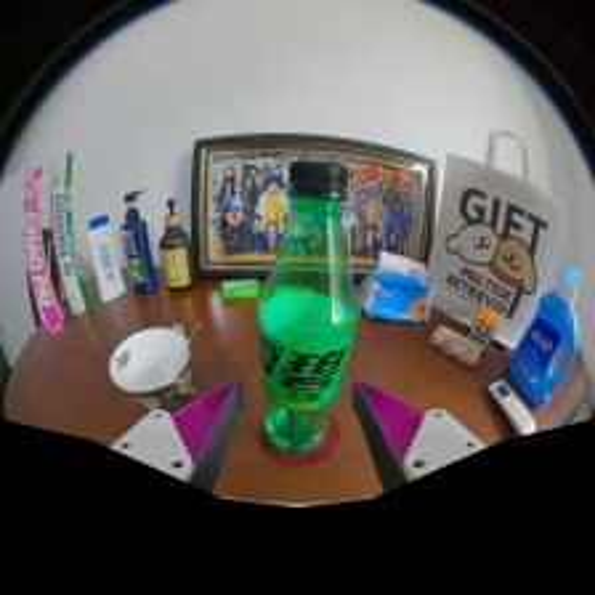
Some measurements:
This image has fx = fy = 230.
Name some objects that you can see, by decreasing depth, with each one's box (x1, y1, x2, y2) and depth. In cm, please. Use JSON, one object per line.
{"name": "framed group photo", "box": [191, 135, 436, 279], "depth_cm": 49.5}
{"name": "green small box", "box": [220, 279, 260, 300], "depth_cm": 48.1}
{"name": "brown pump bottle", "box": [159, 199, 194, 290], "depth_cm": 44.4}
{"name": "blue tissue pack", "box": [361, 271, 430, 324], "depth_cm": 41.3}
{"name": "blue detergent bottle", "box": [120, 191, 157, 295], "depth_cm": 40.4}
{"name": "red round coaster", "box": [260, 414, 340, 468], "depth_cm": 19.3}
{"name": "green plastic bottle", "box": [258, 162, 361, 454], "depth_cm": 11.7}

